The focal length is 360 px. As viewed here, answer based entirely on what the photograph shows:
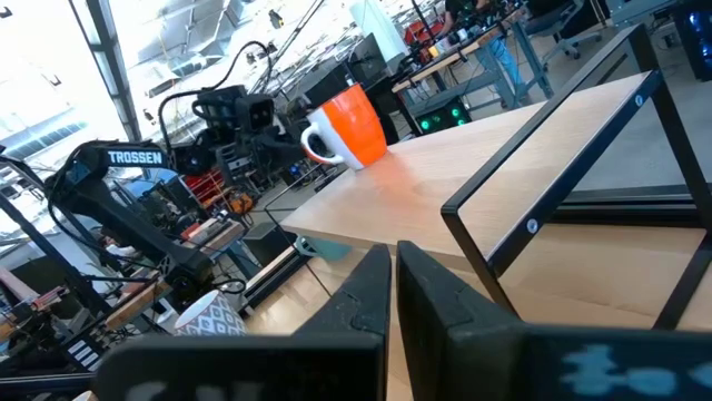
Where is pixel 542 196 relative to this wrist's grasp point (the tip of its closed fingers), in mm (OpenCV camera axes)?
(85, -21, 77)

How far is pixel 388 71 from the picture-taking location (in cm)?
412.3

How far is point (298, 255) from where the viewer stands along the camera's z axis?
793 millimetres

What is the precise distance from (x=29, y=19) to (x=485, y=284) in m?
4.453

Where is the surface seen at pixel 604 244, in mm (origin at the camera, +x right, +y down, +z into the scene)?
(232, 41, 336)

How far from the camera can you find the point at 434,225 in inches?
9.15

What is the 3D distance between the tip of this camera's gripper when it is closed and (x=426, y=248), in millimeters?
110

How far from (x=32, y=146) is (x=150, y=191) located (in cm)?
131.2

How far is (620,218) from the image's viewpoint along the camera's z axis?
0.356m

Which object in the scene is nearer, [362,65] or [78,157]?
[78,157]

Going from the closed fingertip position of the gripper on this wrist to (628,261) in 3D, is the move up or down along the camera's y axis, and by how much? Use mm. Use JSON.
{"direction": "down", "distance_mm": 33}

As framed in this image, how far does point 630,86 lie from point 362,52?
14.005ft

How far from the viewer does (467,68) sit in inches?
144.69

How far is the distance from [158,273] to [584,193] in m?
0.691

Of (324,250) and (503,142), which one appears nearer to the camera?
(503,142)

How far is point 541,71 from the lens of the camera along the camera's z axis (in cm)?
318.3

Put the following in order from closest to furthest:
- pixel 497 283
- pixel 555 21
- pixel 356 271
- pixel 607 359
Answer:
pixel 607 359 → pixel 356 271 → pixel 497 283 → pixel 555 21

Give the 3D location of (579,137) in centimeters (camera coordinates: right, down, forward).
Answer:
(13.3, -3.8, 21.6)

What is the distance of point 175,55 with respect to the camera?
4.465m

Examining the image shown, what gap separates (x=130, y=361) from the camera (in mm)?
37

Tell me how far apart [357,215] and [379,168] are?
12.5 centimetres

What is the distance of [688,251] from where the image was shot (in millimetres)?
282

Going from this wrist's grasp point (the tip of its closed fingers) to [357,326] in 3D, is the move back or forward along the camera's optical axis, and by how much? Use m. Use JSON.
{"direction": "back", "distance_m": 0.049}

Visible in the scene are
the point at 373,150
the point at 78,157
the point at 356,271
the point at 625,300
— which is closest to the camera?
the point at 356,271

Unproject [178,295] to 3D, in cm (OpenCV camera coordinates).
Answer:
(-33.3, 17.8, 67.8)

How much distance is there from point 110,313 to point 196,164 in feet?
5.682

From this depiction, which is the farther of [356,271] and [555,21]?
[555,21]
